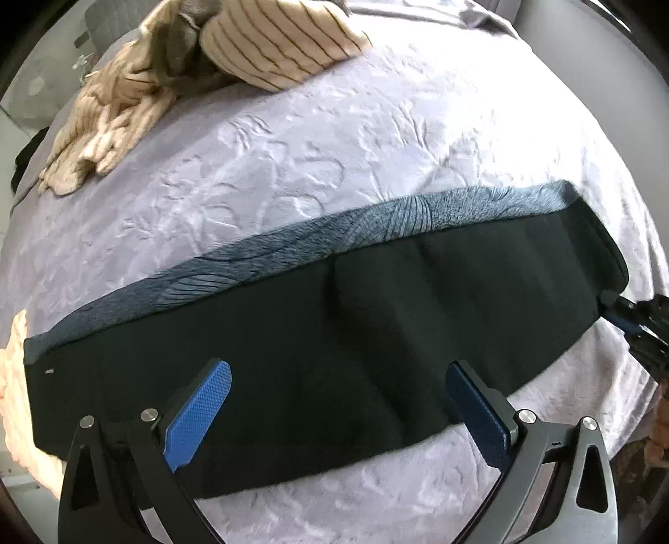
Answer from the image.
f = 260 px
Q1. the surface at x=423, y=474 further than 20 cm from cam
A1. No

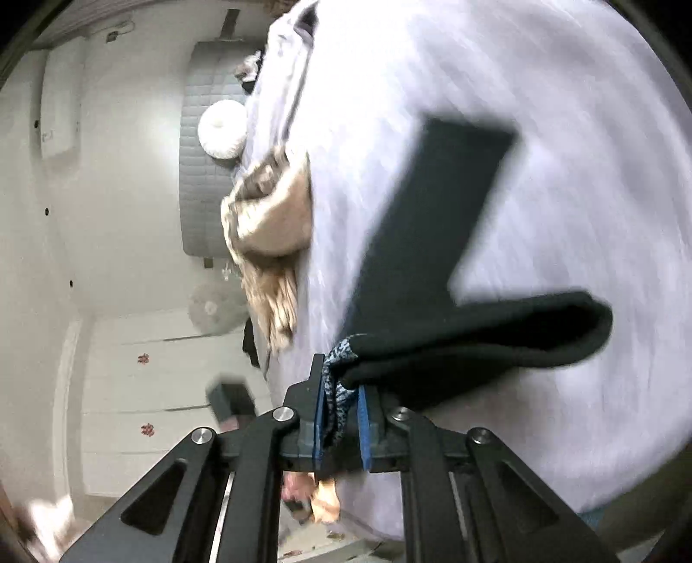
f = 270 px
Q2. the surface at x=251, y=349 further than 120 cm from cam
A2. Yes

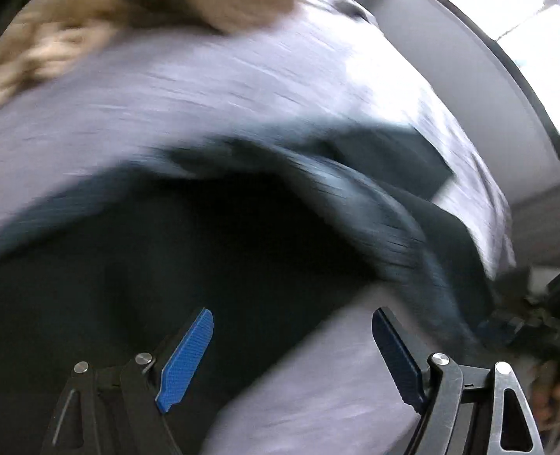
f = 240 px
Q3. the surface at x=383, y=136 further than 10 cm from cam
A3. Yes

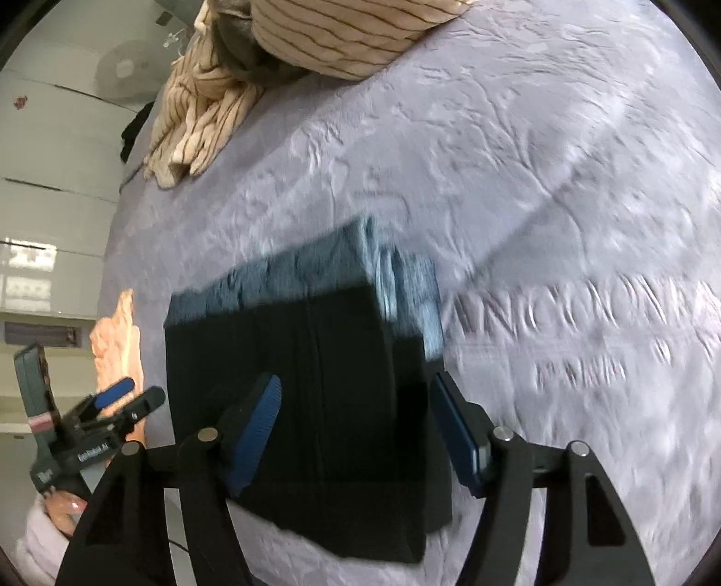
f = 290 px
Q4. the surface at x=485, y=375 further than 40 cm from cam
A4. No

